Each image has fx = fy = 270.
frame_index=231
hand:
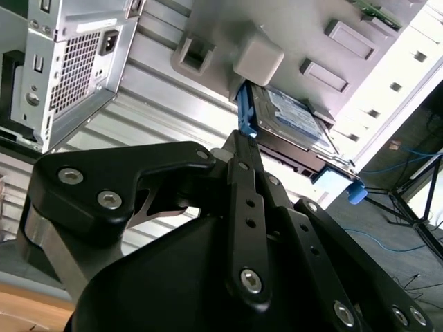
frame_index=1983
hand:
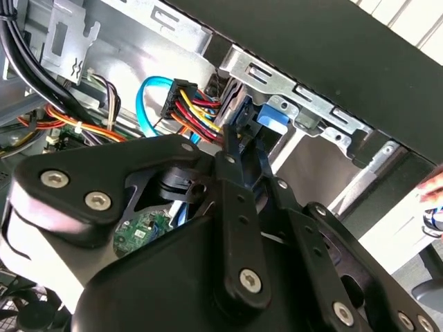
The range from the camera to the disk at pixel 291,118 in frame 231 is 26.4 centimetres.
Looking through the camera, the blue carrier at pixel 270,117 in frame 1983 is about 14.1 centimetres away.
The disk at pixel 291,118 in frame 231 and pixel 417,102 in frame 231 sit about 20.6 centimetres from each other.
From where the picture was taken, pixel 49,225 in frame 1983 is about 6.6 centimetres away.
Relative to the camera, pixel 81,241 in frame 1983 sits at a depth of 6.7 centimetres.
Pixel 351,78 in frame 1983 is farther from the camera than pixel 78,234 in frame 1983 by 5.4 centimetres.
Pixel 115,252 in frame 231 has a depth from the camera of 7.4 centimetres.
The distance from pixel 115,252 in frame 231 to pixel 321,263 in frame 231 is 5.8 centimetres.
